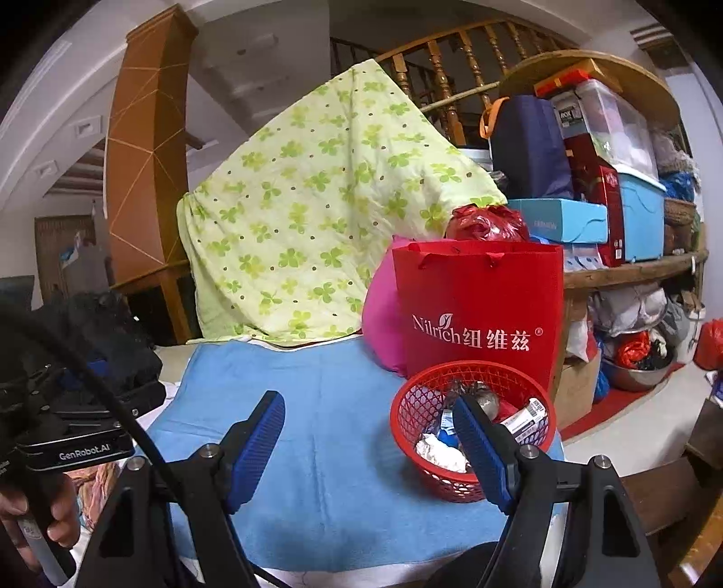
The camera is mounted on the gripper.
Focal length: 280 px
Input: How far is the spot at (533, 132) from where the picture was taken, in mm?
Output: The depth is 565mm.
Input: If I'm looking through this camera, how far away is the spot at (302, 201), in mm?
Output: It's 1210mm away.
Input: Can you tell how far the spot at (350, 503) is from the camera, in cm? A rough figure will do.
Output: Looks like 37cm.
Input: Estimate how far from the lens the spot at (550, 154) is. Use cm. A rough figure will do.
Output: Looks like 58cm.
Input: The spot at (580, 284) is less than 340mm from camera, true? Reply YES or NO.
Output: NO
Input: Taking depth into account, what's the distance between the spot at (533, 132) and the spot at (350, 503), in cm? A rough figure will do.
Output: It comes to 100cm.
